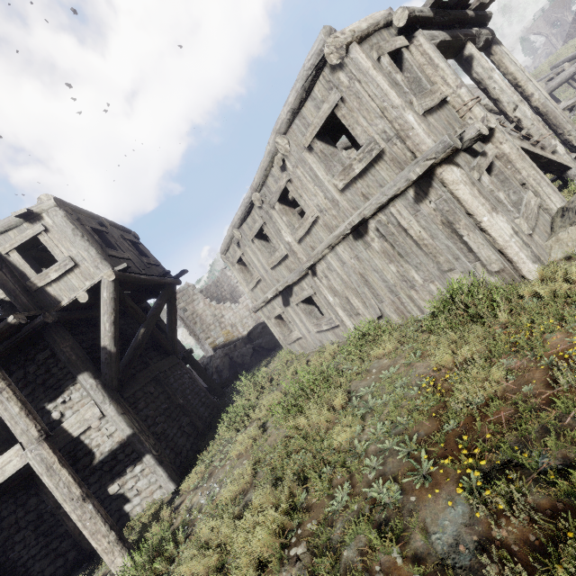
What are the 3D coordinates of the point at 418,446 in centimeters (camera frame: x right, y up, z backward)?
(149, -181, -329)

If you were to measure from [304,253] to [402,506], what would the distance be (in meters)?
6.57

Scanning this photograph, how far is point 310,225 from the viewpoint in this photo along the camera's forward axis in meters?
7.68

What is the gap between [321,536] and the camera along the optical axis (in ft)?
10.1

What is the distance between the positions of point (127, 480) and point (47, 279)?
594cm

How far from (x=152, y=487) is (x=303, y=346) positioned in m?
6.36

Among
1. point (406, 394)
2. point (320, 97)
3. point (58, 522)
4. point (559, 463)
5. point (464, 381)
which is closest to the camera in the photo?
point (559, 463)

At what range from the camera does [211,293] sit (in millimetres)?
30484

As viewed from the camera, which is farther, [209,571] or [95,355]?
[95,355]

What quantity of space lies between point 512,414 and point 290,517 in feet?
9.36

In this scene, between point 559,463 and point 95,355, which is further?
point 95,355

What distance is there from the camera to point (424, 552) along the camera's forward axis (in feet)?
7.81

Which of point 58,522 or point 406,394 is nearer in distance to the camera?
point 406,394

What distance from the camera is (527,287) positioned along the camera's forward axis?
4.42 metres

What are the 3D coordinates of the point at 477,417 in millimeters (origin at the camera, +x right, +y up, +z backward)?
(2104, -1435, -3199)

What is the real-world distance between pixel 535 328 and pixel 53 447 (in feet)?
28.1

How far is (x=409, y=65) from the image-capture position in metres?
5.79

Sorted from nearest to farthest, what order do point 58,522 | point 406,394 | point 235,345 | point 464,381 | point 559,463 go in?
point 559,463
point 464,381
point 406,394
point 58,522
point 235,345

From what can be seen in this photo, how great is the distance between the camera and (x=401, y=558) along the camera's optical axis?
2428 mm

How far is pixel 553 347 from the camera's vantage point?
3.32m

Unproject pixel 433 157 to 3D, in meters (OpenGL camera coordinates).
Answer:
(2.37, 2.12, -4.70)

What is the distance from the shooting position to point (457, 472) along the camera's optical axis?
2699 mm

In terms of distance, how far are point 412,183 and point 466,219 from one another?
3.68 ft
